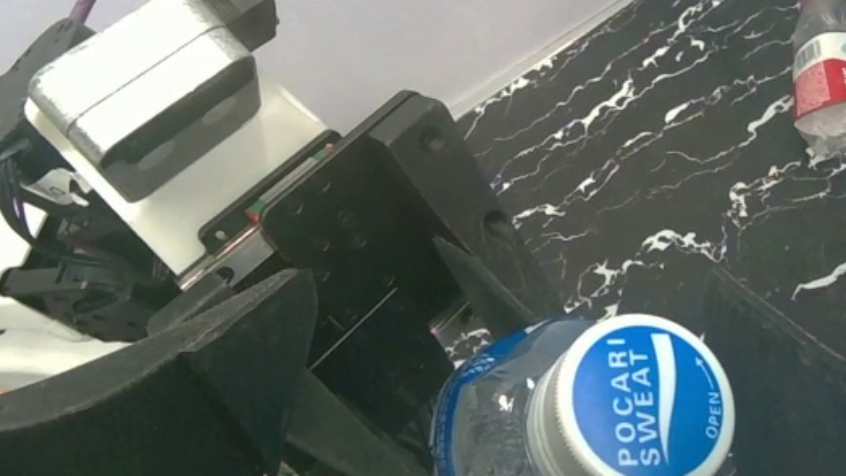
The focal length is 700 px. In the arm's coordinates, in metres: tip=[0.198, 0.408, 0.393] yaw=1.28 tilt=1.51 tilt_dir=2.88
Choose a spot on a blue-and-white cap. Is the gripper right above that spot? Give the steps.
Blue-and-white cap: pixel (632, 412)
Spot straight below the gripper: (541, 320)
Offset right in the picture ≈ 0.028 m
Offset up in the picture ≈ -0.037 m
Picture right, in the arm's axes = (cos(yaw), sin(yaw)) = (cos(1.28), sin(1.28)) = (0.287, 0.958)
Picture up, in the arm's axes = (-sin(yaw), cos(yaw)) = (-0.958, 0.287)
Move = offset right × picture right + offset up × picture up = 0.028 × (0.287, 0.958) + (-0.037) × (-0.958, 0.287) = (0.043, 0.016) m
Target = tip + move = (0.198, 0.408) + (0.043, 0.016) = (0.241, 0.424) m
Distance to move = √(0.043² + 0.016²) = 0.046 m
Lined up (within 0.02 m)? 0.046 ≥ 0.02, so no
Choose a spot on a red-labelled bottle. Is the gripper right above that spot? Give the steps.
Red-labelled bottle: pixel (845, 84)
Spot straight below the gripper: (541, 320)
Offset right in the picture ≈ 0.137 m
Offset up in the picture ≈ 0.288 m
Picture right, in the arm's axes = (cos(yaw), sin(yaw)) = (cos(1.28), sin(1.28)) = (0.287, 0.958)
Picture up, in the arm's axes = (-sin(yaw), cos(yaw)) = (-0.958, 0.287)
Move = offset right × picture right + offset up × picture up = 0.137 × (0.287, 0.958) + 0.288 × (-0.958, 0.287) = (-0.237, 0.214) m
Target = tip + move = (0.198, 0.408) + (-0.237, 0.214) = (-0.039, 0.622) m
Distance to move = √((-0.237)² + 0.214²) = 0.319 m
Lined up (within 0.02 m)? 0.319 ≥ 0.02, so no
